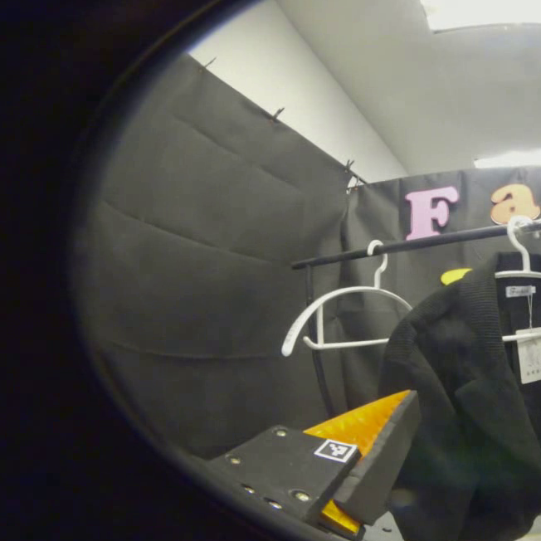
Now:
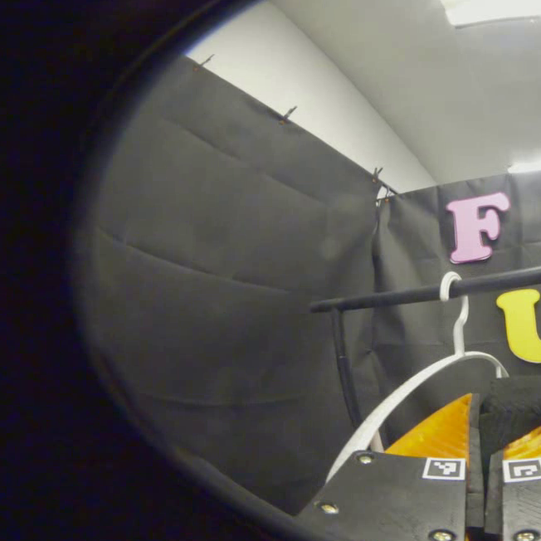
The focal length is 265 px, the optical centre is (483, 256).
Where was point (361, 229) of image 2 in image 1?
[332, 213]
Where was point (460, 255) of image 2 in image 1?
[412, 238]
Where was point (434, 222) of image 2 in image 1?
[394, 210]
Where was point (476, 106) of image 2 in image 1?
[447, 103]
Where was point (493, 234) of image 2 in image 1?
[442, 221]
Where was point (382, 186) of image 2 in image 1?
[352, 176]
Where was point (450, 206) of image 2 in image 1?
[408, 196]
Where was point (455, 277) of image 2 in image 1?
[378, 243]
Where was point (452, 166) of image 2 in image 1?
[424, 162]
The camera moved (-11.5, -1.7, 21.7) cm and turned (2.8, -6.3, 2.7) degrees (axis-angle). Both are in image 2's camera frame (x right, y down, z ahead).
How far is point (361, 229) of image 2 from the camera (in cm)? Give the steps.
Same point in image 1: (332, 213)
Lens distortion: too large to triangulate
Estimated depth ≈ 110.4 cm
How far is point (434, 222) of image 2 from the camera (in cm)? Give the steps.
Same point in image 1: (394, 210)
Lens distortion: too large to triangulate
Estimated depth ≈ 118.4 cm
